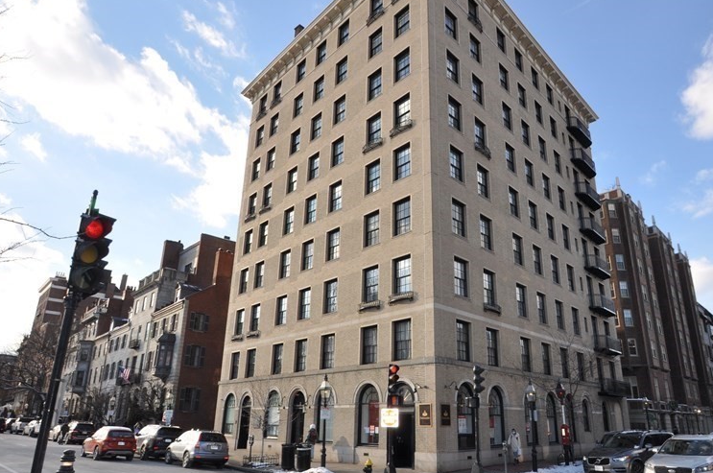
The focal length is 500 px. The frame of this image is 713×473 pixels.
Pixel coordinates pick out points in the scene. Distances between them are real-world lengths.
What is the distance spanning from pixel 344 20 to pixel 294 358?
23213mm

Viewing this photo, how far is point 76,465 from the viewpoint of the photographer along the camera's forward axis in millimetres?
22745

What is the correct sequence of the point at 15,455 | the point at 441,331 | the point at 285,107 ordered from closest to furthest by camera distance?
1. the point at 441,331
2. the point at 15,455
3. the point at 285,107

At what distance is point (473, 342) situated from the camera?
24174 millimetres

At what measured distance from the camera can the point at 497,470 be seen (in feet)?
69.5

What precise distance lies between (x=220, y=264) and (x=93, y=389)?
28.3 meters

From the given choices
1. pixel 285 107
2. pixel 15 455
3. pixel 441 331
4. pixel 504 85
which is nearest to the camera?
pixel 441 331

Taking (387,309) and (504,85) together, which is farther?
(504,85)

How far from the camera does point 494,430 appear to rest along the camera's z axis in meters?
24.1

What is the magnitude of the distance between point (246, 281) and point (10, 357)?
132 ft

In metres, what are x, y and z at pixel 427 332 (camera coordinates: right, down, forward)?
(3.28, 4.36, 22.42)

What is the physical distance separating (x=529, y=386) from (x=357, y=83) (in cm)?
2085

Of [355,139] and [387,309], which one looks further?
[355,139]

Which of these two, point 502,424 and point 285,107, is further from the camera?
point 285,107

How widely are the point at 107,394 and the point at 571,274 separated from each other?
171 feet

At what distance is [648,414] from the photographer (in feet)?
162

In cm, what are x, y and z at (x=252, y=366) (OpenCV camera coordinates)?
(-694, 882, 3471)

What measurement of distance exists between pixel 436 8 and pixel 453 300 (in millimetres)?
17000

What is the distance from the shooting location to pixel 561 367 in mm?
30809

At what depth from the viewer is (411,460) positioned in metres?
21.9

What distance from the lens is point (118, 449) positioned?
2730 centimetres

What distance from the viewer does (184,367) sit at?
149 ft

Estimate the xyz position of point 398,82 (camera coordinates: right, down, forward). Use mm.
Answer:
(2496, -8892, 28646)
